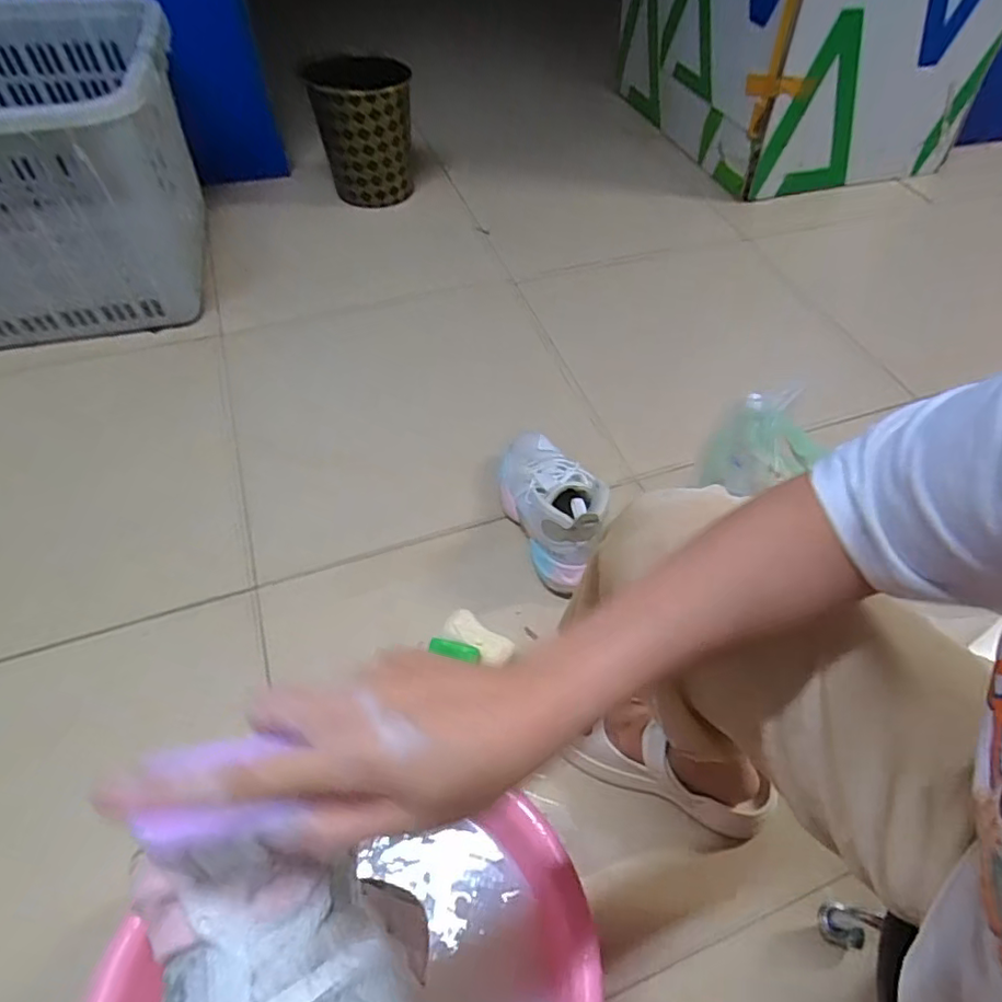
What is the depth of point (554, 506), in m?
0.87
